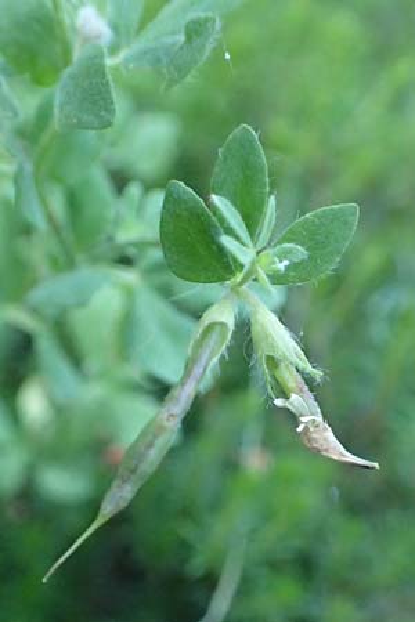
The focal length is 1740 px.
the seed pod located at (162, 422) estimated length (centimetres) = 2.7
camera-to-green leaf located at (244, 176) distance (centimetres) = 14.3
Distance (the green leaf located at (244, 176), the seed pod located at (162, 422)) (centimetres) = 2.1
